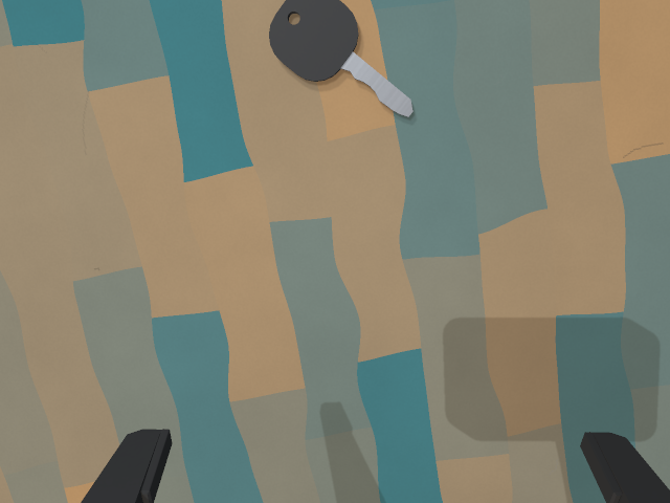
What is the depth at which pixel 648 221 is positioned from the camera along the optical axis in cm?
19.2

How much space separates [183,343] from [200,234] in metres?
0.04

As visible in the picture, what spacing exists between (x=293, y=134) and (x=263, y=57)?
27 mm

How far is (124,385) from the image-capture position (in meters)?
0.21

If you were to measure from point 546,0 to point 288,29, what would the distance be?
0.272 ft

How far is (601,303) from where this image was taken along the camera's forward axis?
0.20 meters

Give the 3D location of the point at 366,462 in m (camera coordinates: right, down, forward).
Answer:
(0.012, 0.080, 0.215)

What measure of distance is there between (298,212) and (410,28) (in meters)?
0.07

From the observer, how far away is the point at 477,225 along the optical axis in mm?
195

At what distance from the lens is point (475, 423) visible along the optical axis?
8.26 inches

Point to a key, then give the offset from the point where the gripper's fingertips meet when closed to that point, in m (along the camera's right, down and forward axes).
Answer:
[328, 47], offset (-0.011, -0.101, 0.073)

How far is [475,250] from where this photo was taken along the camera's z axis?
197 mm

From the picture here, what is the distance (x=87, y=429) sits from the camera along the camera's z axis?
218 mm

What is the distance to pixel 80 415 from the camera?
0.713 ft

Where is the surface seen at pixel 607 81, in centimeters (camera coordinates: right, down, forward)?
(8.9, -5.5, 18.3)
